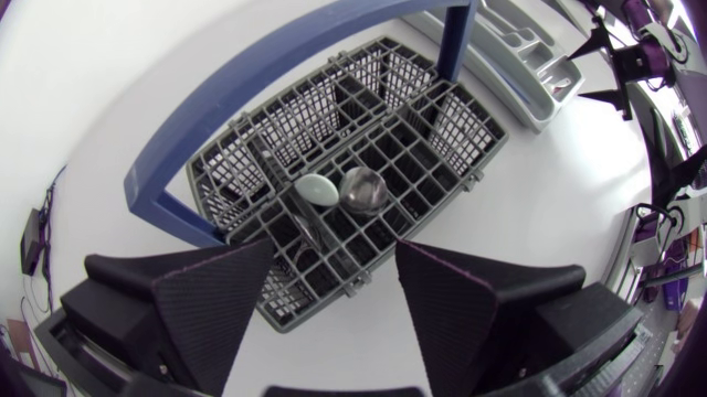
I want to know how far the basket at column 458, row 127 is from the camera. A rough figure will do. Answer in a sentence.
The basket at column 458, row 127 sits about 17 centimetres away.
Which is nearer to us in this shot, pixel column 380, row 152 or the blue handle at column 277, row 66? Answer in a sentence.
The closer one is the blue handle at column 277, row 66.
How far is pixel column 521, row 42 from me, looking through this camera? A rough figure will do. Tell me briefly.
Estimated at 31 centimetres.
